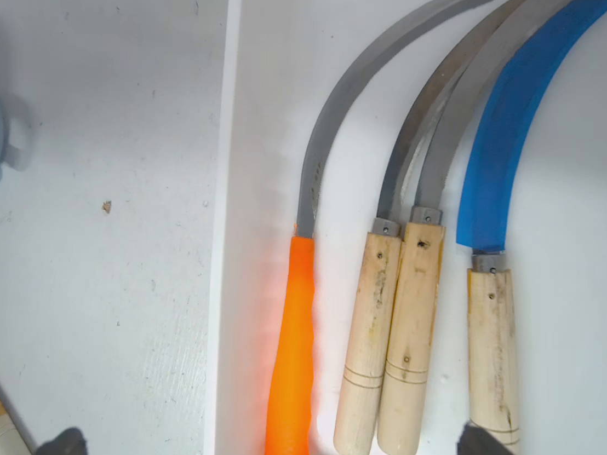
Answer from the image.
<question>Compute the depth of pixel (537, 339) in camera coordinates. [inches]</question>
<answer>Approx. 8.7 inches</answer>
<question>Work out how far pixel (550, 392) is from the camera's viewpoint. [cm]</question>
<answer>Approx. 21.9 centimeters</answer>
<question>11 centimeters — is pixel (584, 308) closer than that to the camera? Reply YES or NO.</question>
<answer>NO</answer>
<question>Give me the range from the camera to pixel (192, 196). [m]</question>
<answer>Approx. 0.266 meters</answer>
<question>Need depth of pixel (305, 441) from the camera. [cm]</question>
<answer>Approx. 24.0 centimeters</answer>
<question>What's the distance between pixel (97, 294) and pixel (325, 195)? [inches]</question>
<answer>Approx. 8.2 inches</answer>
